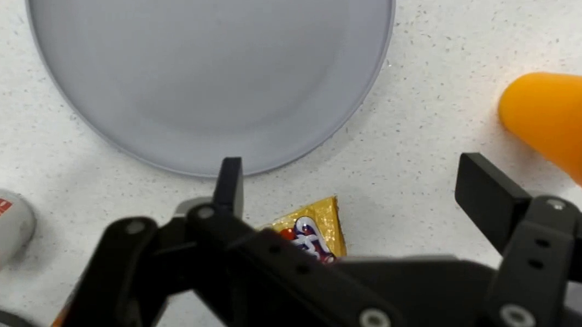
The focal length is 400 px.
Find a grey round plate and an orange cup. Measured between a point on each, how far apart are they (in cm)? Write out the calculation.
Grey round plate: at (217, 42), depth ≈ 31.1 cm
Orange cup: at (556, 114), depth ≈ 27.6 cm
Gap across the image ≈ 24.6 cm
Depth gap = 31.1 - 27.6 = 3.5 cm
Total distance = sqrt(gap across the image^2 + depth gap^2) = sqrt(24.6^2 + 3.5^2) = 24.8 cm
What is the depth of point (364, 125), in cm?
34.6
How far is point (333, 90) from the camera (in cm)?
32.7
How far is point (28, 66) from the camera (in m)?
0.309
